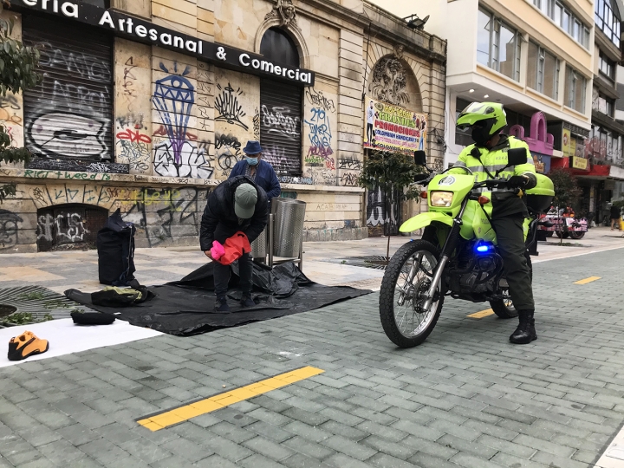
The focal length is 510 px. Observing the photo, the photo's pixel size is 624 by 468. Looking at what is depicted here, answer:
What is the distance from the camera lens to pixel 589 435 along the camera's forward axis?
2629 mm

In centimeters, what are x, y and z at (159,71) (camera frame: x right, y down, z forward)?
(-356, -380, 1188)

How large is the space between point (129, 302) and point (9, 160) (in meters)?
1.82

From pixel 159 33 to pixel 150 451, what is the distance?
11.0 meters

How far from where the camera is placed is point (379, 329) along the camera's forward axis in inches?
191

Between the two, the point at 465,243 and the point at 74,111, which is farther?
the point at 74,111

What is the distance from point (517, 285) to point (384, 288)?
1372 mm

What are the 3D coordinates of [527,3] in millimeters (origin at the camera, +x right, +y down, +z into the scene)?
(10281, -10984, 24219)

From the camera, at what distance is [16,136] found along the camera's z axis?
9898mm

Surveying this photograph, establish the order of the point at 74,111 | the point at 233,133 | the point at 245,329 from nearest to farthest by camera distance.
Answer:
the point at 245,329
the point at 74,111
the point at 233,133

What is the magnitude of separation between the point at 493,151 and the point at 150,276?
5.18 metres

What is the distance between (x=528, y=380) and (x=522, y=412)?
0.63 metres

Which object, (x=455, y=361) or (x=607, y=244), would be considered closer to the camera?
(x=455, y=361)

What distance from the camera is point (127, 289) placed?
5.63 meters

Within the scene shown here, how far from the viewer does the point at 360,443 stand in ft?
8.17

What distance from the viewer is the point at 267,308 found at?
5637mm

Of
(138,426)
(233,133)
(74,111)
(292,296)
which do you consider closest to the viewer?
(138,426)

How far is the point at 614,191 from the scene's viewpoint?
148 ft

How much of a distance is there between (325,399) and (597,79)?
42339 millimetres

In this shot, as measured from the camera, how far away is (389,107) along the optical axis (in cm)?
1938

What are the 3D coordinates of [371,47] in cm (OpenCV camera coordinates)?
(216, -679, 1845)

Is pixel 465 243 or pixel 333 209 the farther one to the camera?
pixel 333 209

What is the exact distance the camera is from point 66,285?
659 cm
